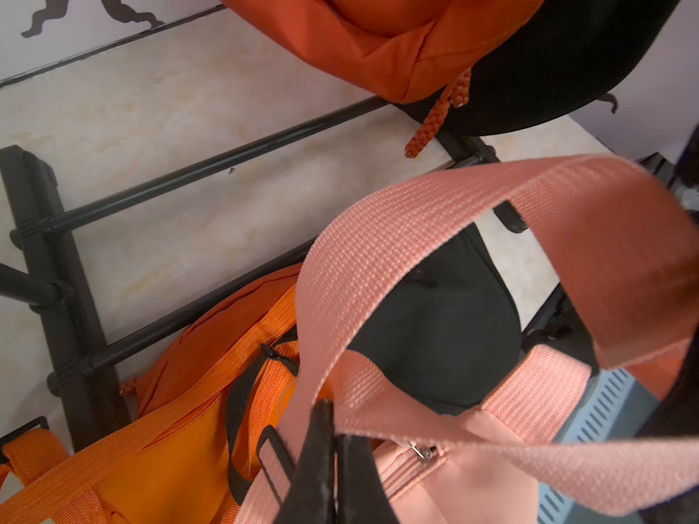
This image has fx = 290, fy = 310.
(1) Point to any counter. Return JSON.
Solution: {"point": null}
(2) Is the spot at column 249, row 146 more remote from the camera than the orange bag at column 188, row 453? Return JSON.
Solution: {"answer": true}
